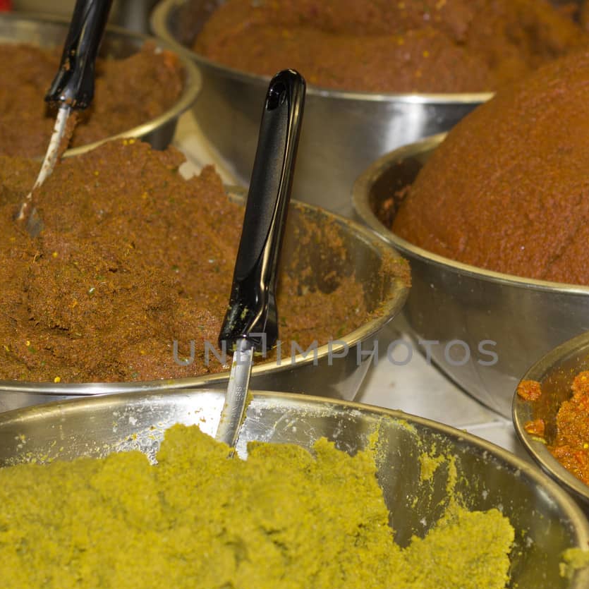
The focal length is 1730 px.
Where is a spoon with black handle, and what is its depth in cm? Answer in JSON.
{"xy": [259, 246], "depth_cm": 82.1}
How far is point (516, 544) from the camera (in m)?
0.764
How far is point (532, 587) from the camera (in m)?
0.748
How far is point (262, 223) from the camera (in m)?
0.825
